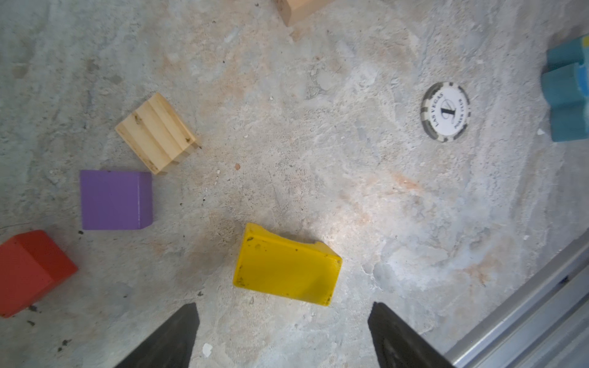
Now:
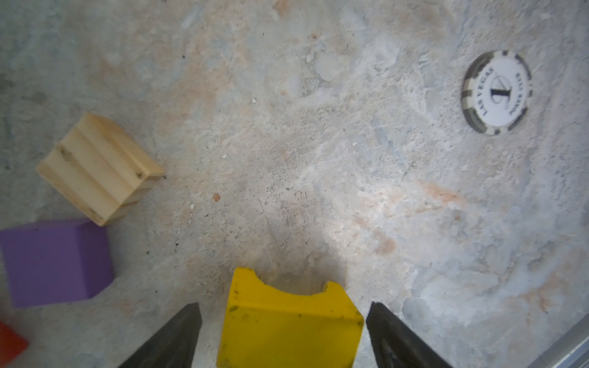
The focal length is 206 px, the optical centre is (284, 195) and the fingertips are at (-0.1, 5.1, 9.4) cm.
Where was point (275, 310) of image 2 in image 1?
[280, 244]
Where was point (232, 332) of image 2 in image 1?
[247, 257]
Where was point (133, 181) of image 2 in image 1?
[183, 144]
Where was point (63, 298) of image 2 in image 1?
[121, 226]
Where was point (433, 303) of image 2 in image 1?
[397, 269]
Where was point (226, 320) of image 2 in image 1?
[243, 247]
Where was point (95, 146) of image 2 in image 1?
[159, 116]
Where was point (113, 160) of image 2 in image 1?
[171, 127]
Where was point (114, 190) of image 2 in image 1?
[168, 149]
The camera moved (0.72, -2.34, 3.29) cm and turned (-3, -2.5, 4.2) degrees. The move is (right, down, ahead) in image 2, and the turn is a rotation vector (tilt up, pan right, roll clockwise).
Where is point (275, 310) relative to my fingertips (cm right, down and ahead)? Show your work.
In image 1: (280, 244)
Lens distortion: small
Corrected for the turn = (280, 244) rotated by (3, 2.5, -4.2) degrees = (292, 233)
Disparity in y = 233 - 310 = -77 px
Pixels from centre = 233 - 195 = 38 px
Depth = (focal length * move down - pixels from centre * move ahead) / disparity = (206 * (-2.34) - 38 * 3.29) / (-77) = (-482.04 - 125.02) / (-77) = -607.06 / (-77) = 7.9 cm
Right of the camera ≈ -0.3 cm
Down from the camera ≈ 4.1 cm
Offset = (right, down, depth) - fingertips = (-0.3, 4.1, 7.9) - (-0.1, 5.1, 9.4) = (-0.2, -1.0, -1.5) cm
Would the fingertips close on that exact spot? maybe
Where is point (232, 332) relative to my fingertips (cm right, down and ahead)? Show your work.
In image 1: (247, 257)
Lens distortion: small
Corrected for the turn = (247, 257) rotated by (3, 2.5, -4.2) degrees = (261, 247)
Disparity in y = 247 - 332 = -85 px
Pixels from centre = 247 - 195 = 52 px
Depth = (focal length * move down - pixels from centre * move ahead) / disparity = (206 * (-2.34) - 52 * 3.29) / (-85) = (-482.04 - 171.08) / (-85) = -653.12 / (-85) = 7.7 cm
Right of the camera ≈ -1.9 cm
Down from the camera ≈ 4.8 cm
Offset = (right, down, depth) - fingertips = (-1.9, 4.8, 7.7) - (-0.1, 5.1, 9.4) = (-1.8, -0.3, -1.7) cm
Would the fingertips close on that exact spot? maybe
